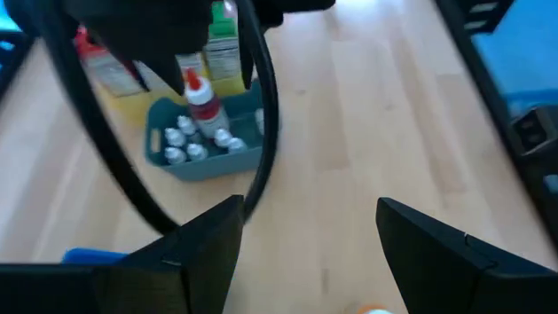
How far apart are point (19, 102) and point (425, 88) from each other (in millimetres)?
590

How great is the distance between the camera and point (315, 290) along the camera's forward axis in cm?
28.1

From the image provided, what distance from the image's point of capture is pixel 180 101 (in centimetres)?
36.4

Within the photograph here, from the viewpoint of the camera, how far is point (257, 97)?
0.373 m

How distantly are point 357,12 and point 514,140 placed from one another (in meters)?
0.292

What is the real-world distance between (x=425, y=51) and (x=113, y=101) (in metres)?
0.440

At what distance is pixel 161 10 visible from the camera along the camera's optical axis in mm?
127

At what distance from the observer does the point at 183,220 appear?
327 mm

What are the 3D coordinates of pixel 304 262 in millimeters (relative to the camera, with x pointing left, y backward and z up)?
(-26, -294, -109)

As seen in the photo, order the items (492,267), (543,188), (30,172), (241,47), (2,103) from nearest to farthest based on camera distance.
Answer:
(492,267), (241,47), (543,188), (30,172), (2,103)

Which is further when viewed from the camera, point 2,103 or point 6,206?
point 2,103

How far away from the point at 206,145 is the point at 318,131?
0.143 metres

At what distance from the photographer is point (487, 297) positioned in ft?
0.180

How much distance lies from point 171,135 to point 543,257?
0.414 meters

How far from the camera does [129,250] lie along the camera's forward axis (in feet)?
1.040

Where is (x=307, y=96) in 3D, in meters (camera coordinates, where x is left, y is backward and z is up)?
(-0.039, -0.392, 0.083)

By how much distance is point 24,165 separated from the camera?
0.382 m

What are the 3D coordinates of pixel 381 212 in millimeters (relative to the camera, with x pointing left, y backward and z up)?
(-36, -100, -20)

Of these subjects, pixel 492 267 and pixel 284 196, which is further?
pixel 284 196

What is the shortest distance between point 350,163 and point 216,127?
0.166m

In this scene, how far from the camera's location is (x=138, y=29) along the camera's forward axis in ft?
0.447

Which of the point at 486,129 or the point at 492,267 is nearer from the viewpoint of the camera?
the point at 492,267

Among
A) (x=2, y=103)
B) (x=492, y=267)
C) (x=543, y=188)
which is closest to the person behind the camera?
(x=492, y=267)
